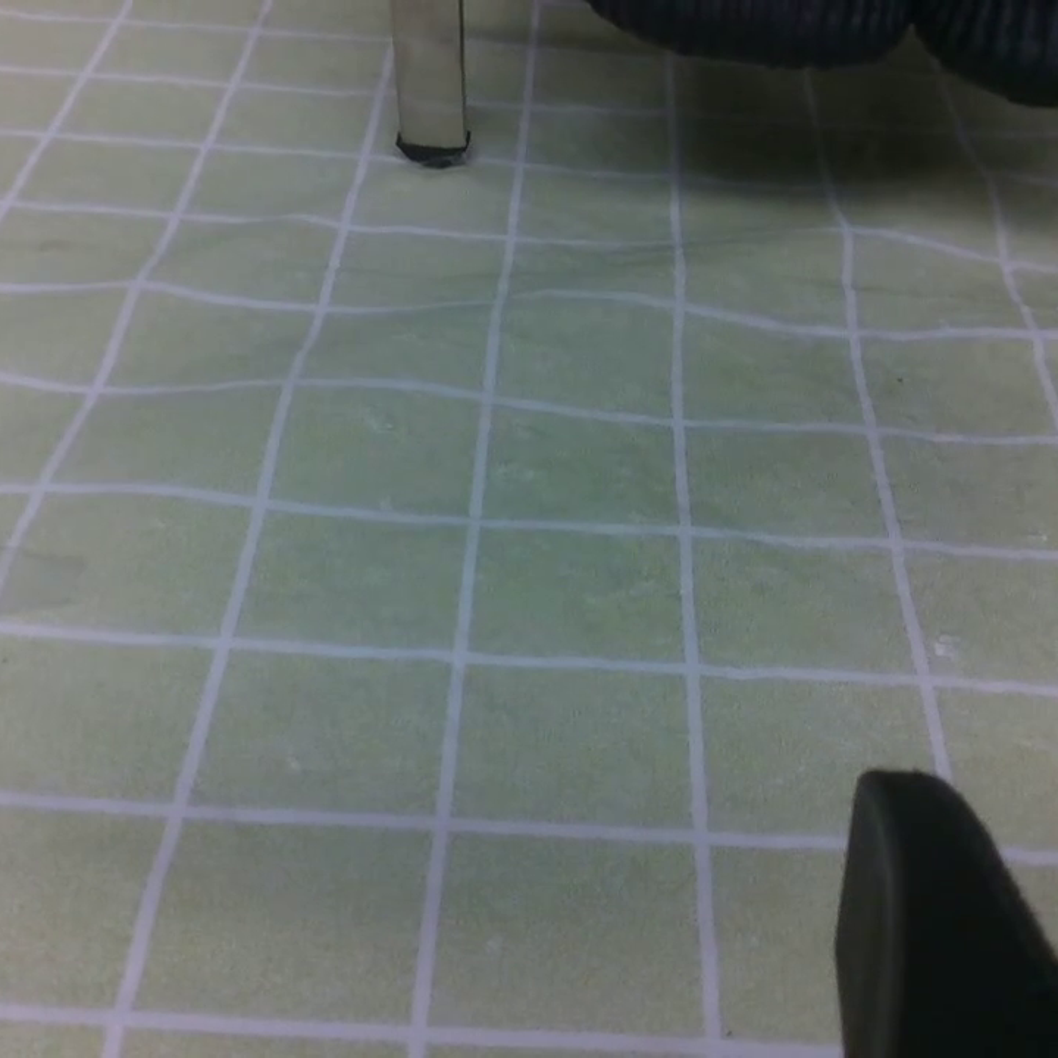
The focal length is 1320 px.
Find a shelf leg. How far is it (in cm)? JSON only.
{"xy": [428, 74], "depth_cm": 40.7}
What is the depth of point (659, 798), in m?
0.252
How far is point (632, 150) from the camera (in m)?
0.437
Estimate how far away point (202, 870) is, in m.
0.237
